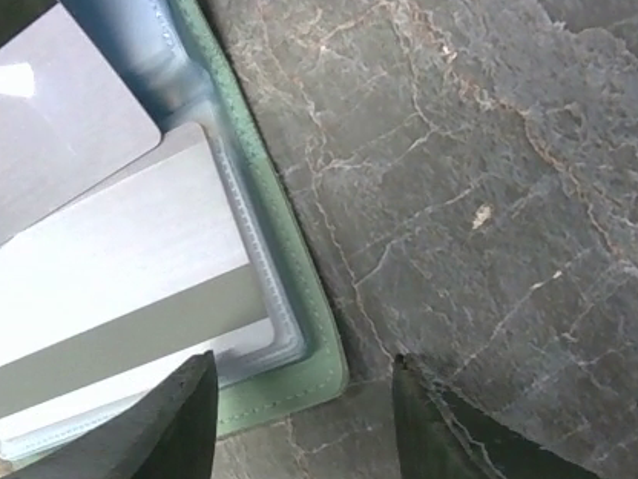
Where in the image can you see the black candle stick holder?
I don't see a black candle stick holder.
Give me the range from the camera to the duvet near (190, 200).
I can't see the duvet here.
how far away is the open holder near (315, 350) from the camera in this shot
15.8 centimetres
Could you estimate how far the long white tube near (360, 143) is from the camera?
I can't tell, because I don't see any long white tube.
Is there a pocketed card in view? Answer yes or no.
Yes
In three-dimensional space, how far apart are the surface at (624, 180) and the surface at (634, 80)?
2.0 centimetres
